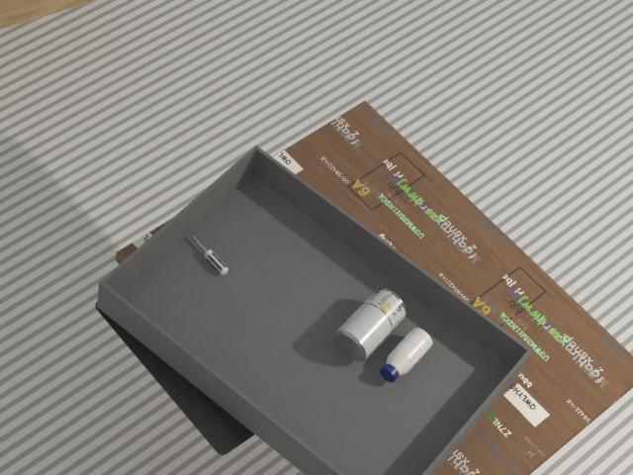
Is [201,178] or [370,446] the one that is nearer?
[370,446]

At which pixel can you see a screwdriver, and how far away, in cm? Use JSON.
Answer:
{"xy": [213, 259], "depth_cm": 248.0}

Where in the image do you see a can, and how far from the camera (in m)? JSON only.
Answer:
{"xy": [370, 325], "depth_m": 2.399}

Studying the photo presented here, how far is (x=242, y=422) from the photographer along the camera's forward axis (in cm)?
232.9

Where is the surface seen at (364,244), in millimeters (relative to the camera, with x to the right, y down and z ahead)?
(83, 13, 2528)

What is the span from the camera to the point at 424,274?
246.8cm

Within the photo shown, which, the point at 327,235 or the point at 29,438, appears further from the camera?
the point at 29,438

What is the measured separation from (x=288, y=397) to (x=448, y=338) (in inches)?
12.07

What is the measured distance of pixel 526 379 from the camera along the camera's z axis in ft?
8.104

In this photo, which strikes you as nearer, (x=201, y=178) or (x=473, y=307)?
(x=473, y=307)

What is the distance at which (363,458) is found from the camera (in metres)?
2.332

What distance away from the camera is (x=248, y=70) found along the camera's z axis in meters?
3.596

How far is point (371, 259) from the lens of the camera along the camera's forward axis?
100.09 inches

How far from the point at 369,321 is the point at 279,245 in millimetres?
238

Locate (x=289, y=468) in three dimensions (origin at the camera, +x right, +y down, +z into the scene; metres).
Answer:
(-0.056, 0.476, 3.003)

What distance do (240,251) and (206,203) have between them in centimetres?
10.3

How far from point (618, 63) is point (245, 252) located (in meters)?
1.658

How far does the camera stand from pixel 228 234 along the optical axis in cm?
253.5

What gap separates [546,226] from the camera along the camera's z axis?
11.393 feet
